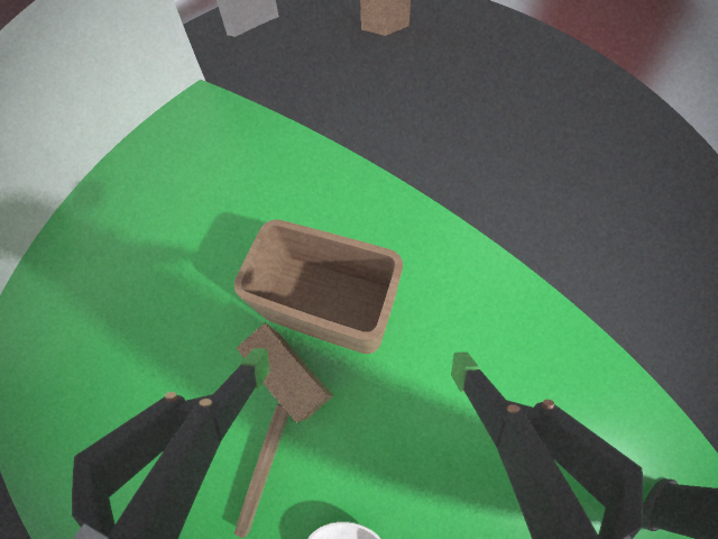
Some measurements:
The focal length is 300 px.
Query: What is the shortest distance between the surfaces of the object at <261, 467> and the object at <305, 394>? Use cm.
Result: 0.5 cm
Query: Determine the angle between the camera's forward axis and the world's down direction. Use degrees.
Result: 24 degrees
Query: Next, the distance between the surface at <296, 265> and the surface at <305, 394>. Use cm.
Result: 16.6 cm
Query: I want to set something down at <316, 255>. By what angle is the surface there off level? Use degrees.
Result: 90 degrees
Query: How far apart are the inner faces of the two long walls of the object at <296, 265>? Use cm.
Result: 7.7 cm
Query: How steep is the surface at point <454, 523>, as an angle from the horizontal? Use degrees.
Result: 0 degrees
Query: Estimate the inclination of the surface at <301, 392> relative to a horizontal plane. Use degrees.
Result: 0 degrees
